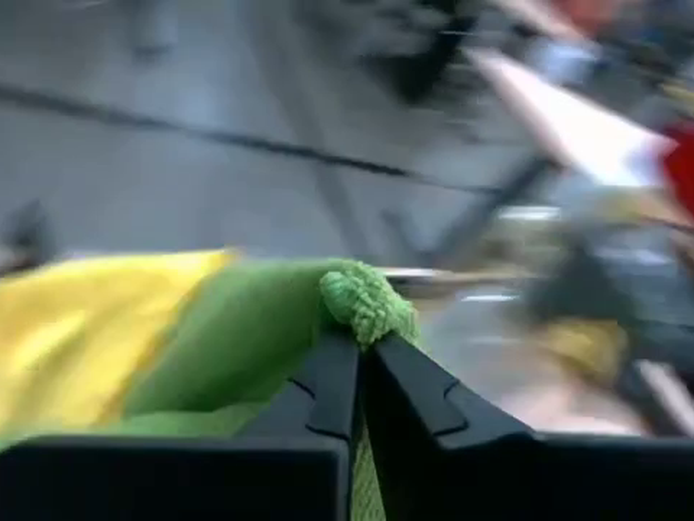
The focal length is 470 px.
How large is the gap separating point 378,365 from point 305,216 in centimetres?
196.9

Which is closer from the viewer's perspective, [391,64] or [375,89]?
[375,89]

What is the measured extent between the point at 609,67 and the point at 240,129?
10.256ft

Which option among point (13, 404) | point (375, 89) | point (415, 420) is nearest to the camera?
point (415, 420)

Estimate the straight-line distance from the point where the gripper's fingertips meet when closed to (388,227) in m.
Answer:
2.234

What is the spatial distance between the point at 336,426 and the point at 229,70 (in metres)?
2.678

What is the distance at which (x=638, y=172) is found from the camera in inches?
74.35

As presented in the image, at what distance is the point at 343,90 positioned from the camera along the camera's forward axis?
9.966 feet

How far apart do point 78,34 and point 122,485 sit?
97.84 inches

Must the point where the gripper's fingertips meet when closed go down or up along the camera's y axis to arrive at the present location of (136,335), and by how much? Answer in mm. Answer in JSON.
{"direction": "down", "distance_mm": 34}

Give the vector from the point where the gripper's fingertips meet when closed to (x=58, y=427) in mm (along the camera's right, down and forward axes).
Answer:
(-182, 83, 166)

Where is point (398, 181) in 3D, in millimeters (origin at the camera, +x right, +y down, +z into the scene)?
(286, -446, 2683)

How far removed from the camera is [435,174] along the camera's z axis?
9.853ft

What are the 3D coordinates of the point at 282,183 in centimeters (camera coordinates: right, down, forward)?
(-29.2, -34.7, 209.5)

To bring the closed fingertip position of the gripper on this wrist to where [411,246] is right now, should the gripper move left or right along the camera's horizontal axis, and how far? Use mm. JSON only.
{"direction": "right", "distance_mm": 310}

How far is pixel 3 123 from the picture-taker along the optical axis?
148.7cm

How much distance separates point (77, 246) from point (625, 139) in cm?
227.3

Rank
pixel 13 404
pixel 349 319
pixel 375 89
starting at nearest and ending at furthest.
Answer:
pixel 349 319, pixel 13 404, pixel 375 89

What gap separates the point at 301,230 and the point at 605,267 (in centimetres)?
176.7

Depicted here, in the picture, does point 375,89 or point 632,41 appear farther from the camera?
point 632,41

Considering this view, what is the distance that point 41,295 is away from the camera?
308 millimetres

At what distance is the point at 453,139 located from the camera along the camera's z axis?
11.546 feet

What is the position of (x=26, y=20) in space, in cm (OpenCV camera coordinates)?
(-132.8, -99.3, 185.5)

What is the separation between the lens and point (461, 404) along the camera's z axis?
6.8cm

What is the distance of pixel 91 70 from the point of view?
6.176 ft

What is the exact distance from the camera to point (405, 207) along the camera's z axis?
2.538 metres

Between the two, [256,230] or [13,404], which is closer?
[13,404]
